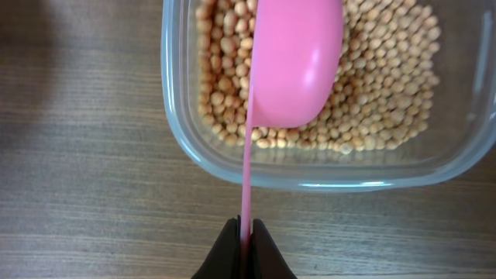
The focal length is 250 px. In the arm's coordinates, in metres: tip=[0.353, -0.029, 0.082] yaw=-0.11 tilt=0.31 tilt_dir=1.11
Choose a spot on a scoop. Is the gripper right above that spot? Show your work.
Scoop: pixel (298, 31)
Spot straight below the gripper: (231, 168)
Gap right in the image ~ 0.023 m
Gap up in the image ~ 0.077 m
Image right, in the arm's axes = (cos(yaw), sin(yaw)) = (cos(-0.11), sin(-0.11)) = (0.994, -0.110)
Image up, in the arm's axes = (-sin(yaw), cos(yaw)) = (0.110, 0.994)
Move = gap right * image right + gap up * image up = 0.023 * (0.994, -0.110) + 0.077 * (0.110, 0.994) = (0.031, 0.074) m
Goal = tip + move = (0.353, -0.029) + (0.031, 0.074) = (0.384, 0.045) m
Length of the move = sqrt(0.031**2 + 0.074**2) = 0.080 m
Lined up (within 0.02 m)? 0.080 >= 0.02, so no
